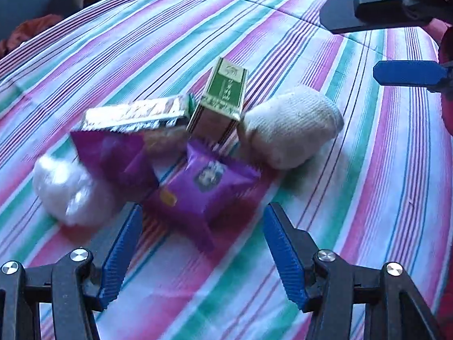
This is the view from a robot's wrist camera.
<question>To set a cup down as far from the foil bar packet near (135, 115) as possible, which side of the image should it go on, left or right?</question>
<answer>Right.</answer>
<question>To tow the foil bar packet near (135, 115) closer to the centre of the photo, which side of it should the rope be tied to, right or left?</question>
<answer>Right.</answer>
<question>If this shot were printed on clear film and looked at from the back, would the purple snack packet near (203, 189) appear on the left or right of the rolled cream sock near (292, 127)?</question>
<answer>Right.</answer>
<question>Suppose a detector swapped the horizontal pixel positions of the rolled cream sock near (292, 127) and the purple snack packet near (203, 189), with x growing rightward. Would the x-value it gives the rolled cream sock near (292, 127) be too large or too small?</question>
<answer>Too small.</answer>
